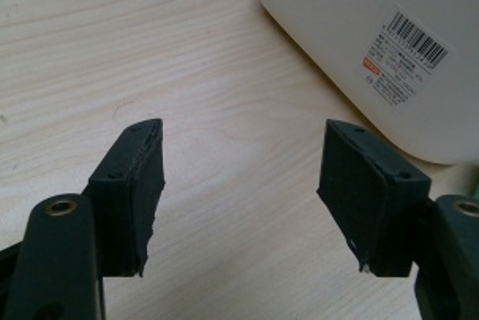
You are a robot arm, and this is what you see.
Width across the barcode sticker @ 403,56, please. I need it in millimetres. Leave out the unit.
27
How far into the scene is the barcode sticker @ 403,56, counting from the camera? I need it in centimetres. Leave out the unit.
14
